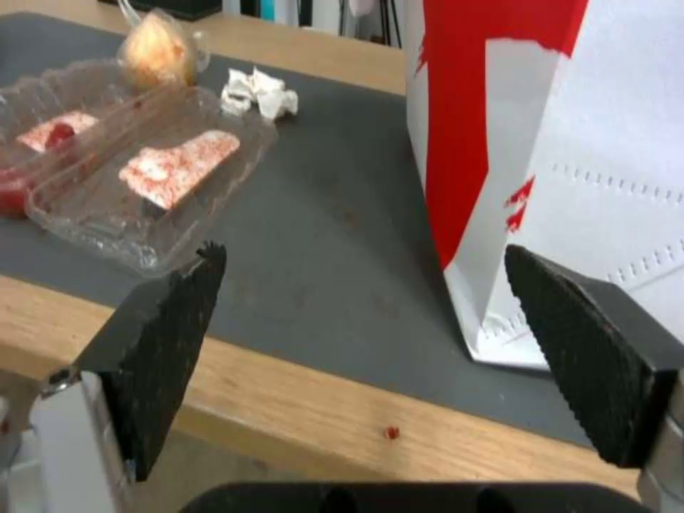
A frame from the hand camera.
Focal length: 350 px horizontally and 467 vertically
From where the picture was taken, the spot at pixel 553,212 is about 0.179 meters away.
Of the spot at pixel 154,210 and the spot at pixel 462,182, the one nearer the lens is the spot at pixel 462,182.
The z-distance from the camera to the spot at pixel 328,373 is 0.209 meters.
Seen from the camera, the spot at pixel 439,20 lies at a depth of 0.205 meters.
